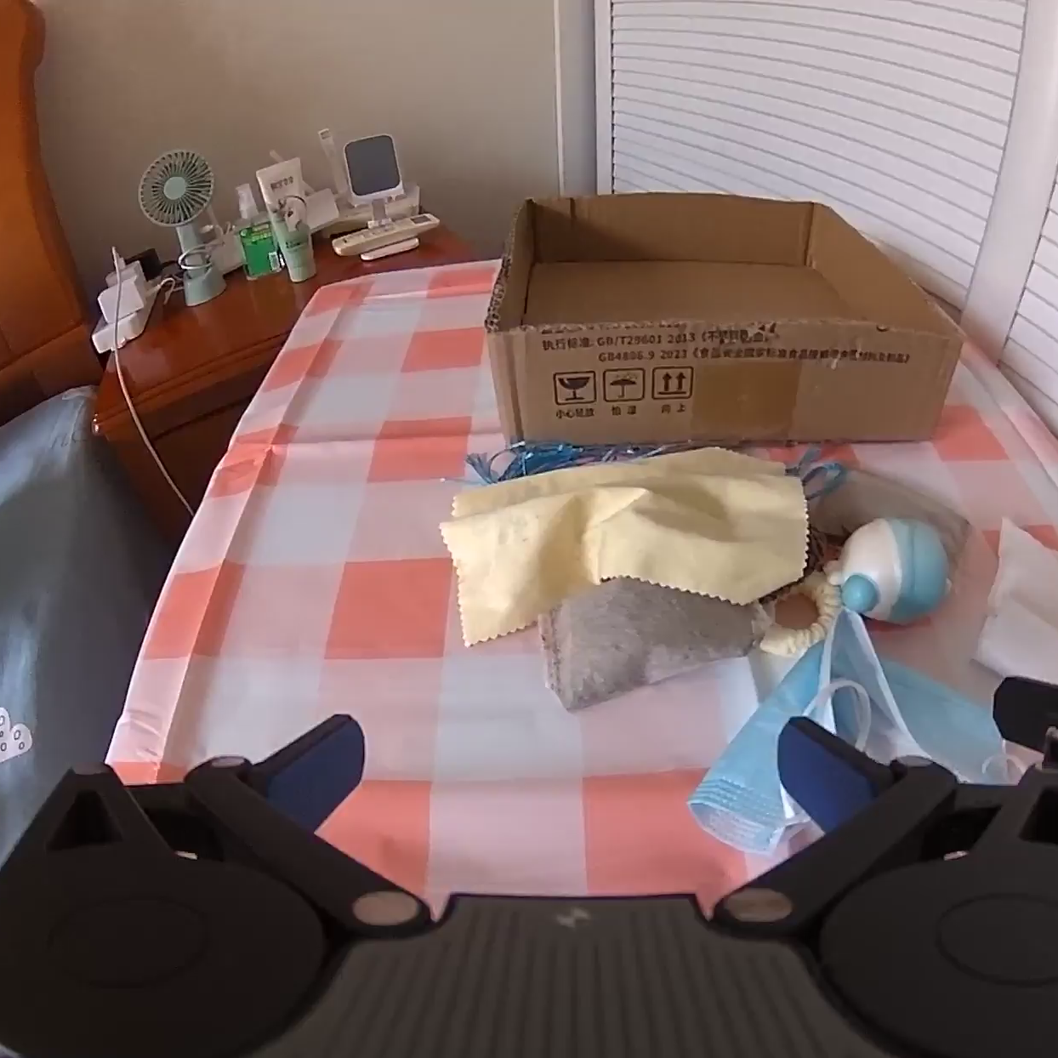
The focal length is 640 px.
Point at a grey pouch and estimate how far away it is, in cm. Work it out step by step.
Position in the image: (623, 635)
Endpoints: (546, 660), (726, 601)
Size in pixels = √((726 - 546)² + (660 - 601)²) = 189 px
Actual size ≈ 7.6 cm
Distance = focal length · actual size / size in pixels = 640 · 7.6 / 189 = 25.7 cm
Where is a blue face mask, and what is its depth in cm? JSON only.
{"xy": [884, 708], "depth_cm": 19.3}
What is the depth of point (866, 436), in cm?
33.0
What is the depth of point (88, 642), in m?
0.42
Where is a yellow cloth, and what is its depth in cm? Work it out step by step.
Position in the image: (704, 520)
Endpoints: (455, 566), (806, 514)
Size in pixels = √((806 - 455)² + (566 - 514)²) = 355 px
Actual size ≈ 15.7 cm
Distance = focal length · actual size / size in pixels = 640 · 15.7 / 355 = 28.3 cm
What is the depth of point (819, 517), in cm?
29.1
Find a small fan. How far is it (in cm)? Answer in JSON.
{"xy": [179, 182], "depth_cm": 55.8}
